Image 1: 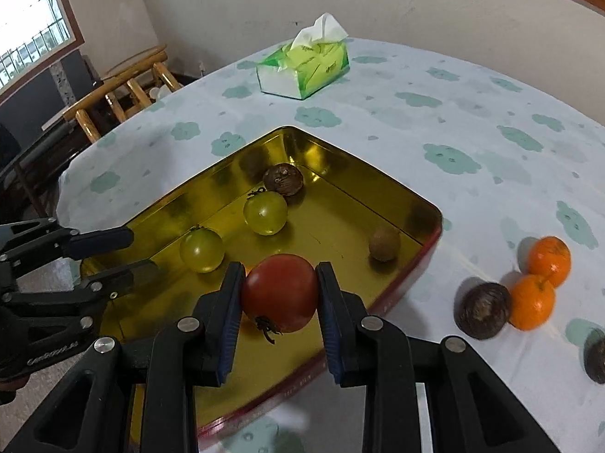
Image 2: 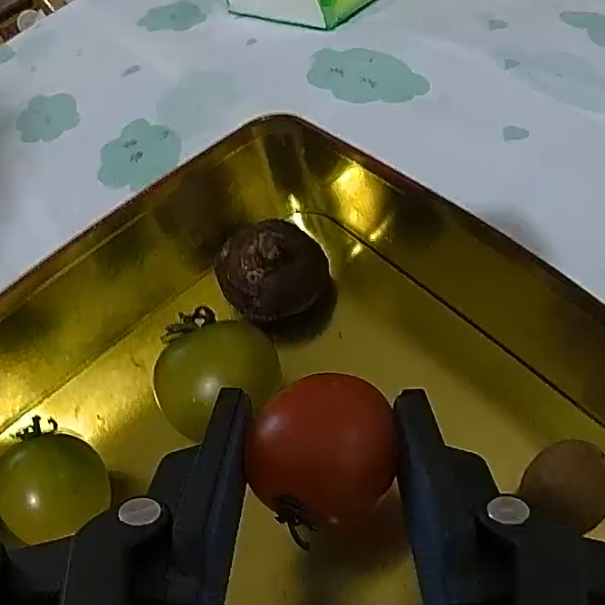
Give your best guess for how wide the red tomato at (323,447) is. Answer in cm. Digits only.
3.2

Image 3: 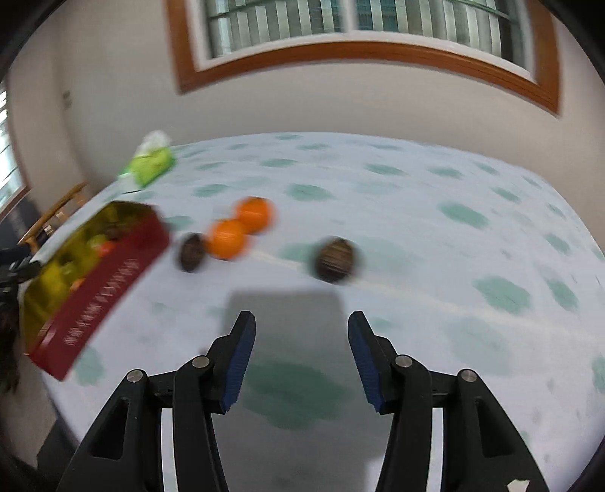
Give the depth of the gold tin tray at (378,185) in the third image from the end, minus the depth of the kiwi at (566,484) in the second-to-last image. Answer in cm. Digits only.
9.0

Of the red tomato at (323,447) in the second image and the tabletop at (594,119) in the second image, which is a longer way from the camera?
tabletop

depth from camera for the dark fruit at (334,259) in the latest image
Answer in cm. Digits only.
17.4

